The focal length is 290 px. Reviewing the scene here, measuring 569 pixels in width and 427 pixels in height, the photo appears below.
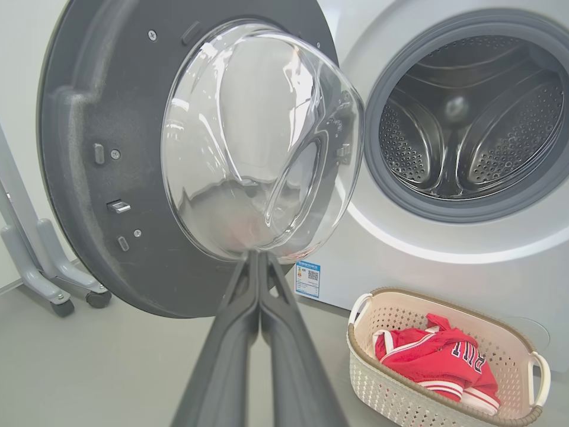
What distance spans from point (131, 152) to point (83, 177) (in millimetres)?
44

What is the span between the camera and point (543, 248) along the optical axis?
0.521 m

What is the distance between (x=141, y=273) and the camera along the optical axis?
0.892 ft

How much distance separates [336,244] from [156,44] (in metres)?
0.538

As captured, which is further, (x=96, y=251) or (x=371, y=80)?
(x=371, y=80)

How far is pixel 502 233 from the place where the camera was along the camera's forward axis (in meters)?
0.545

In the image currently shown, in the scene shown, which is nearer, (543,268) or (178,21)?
(178,21)

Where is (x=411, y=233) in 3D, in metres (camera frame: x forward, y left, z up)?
(0.605, -0.251, -0.040)

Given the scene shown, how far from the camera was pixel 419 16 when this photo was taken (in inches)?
18.49

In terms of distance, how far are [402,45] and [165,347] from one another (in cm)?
68.2

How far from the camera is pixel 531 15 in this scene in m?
0.423

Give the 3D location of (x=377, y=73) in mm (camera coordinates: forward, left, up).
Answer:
(522, -159, 240)

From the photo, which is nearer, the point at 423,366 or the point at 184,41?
the point at 184,41

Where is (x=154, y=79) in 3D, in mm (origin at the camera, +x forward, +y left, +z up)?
(237, 108, 113)

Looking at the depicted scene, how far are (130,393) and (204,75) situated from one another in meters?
0.506

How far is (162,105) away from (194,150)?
1.84 inches

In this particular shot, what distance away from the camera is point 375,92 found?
21.09 inches

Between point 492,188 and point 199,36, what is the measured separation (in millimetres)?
525

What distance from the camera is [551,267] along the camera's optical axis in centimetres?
53.0

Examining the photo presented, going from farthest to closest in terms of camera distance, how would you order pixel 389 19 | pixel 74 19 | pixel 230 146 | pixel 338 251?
pixel 338 251 → pixel 389 19 → pixel 230 146 → pixel 74 19

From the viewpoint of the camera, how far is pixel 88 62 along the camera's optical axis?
0.634 ft

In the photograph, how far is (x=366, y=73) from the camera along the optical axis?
528 mm

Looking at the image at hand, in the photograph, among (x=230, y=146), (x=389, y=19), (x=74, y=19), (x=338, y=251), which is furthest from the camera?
(x=338, y=251)
